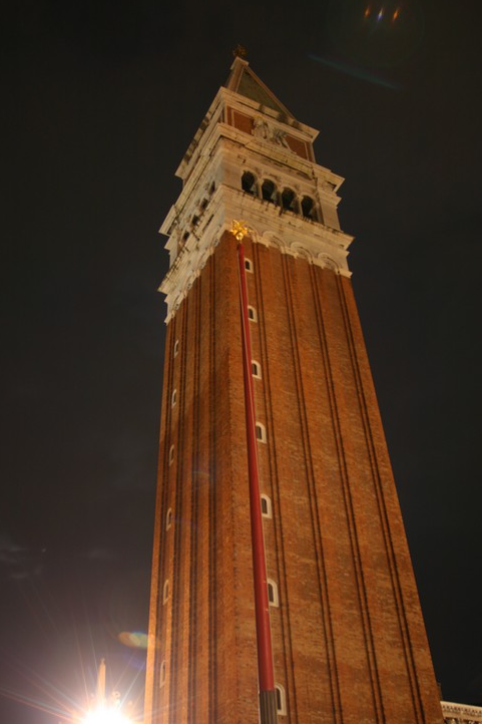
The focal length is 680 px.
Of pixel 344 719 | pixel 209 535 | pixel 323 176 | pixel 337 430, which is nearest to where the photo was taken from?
pixel 344 719

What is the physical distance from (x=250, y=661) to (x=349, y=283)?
26200 mm

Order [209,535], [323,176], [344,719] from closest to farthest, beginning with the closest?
[344,719], [209,535], [323,176]

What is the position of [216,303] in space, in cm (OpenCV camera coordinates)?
(-134, -326, 3766)

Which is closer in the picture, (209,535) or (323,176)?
(209,535)

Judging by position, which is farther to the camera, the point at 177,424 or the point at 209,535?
the point at 177,424

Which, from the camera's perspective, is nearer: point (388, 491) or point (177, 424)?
point (388, 491)

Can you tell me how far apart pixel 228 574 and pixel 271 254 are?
2173 centimetres

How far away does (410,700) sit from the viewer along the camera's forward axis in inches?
995

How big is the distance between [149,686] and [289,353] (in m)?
17.3

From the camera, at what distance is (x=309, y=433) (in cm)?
3209

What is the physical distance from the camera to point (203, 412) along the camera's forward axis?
112 ft

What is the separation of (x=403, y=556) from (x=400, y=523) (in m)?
1.73

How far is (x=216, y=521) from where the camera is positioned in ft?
92.8

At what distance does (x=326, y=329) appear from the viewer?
38.7 meters

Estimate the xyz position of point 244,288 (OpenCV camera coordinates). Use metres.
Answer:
(0.10, -2.47, 22.67)

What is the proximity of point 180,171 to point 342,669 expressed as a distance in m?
40.6

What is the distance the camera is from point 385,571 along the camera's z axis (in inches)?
1136

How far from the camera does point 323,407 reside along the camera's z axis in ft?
112

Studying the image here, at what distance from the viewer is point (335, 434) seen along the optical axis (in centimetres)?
3326

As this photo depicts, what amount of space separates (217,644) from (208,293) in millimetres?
20793

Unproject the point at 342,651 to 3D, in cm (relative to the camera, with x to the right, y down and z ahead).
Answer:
(382, 1090, 2526)

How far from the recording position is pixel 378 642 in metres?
26.3
